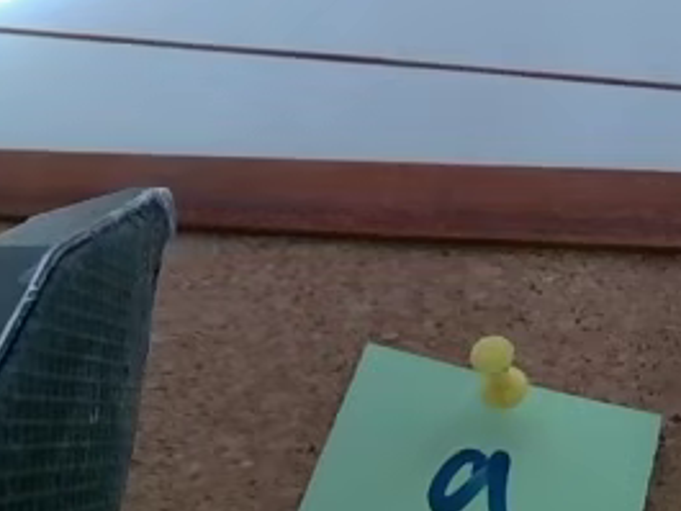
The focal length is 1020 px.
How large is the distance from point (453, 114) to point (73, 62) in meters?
0.102

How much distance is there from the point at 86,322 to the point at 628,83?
17.9 cm

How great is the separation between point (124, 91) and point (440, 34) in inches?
3.18

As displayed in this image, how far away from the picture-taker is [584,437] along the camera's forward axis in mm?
169

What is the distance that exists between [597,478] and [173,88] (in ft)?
0.469

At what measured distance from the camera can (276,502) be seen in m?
0.172

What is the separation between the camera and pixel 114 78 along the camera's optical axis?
0.257 m

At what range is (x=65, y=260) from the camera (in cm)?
8.0

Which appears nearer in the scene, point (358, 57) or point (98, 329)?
point (98, 329)

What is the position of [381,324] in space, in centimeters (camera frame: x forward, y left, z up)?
(18.9, -0.8, -1.3)

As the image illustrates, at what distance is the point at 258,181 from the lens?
0.210 metres

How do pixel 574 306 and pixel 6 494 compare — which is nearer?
pixel 6 494

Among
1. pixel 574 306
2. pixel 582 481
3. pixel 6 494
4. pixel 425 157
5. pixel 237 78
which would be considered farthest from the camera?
pixel 237 78

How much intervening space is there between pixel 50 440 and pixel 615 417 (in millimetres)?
118

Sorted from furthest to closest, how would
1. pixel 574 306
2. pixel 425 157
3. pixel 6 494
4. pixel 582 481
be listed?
pixel 425 157 > pixel 574 306 > pixel 582 481 > pixel 6 494

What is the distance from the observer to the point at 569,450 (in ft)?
0.552

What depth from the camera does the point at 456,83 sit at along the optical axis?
0.238 metres

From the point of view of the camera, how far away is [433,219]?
0.199 m

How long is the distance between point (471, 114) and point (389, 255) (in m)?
0.052

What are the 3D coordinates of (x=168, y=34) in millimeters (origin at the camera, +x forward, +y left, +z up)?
(265, 45, 59)

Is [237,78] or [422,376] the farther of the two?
[237,78]

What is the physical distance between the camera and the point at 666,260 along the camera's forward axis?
7.42 inches

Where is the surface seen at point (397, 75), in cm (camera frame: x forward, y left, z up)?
(24.3, -1.4, 4.4)
